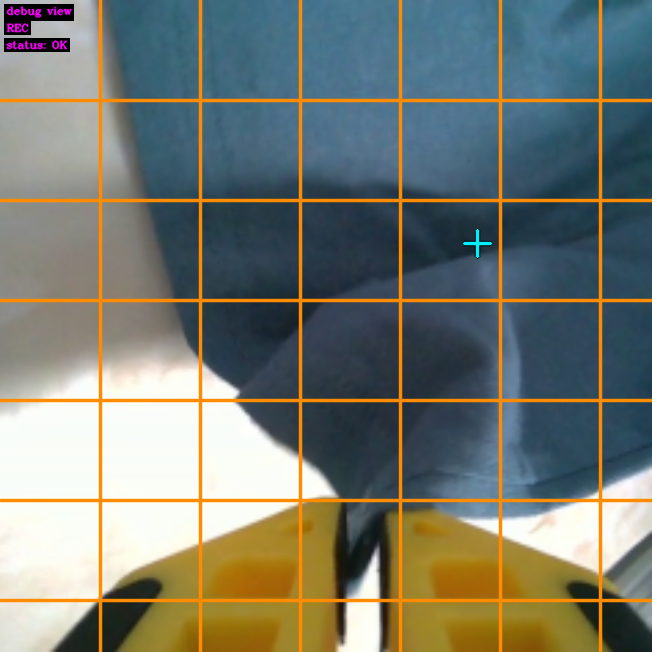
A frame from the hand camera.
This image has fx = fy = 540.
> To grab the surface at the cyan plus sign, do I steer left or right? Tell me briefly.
Looks like right.
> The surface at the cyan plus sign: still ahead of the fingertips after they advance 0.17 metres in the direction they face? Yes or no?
no
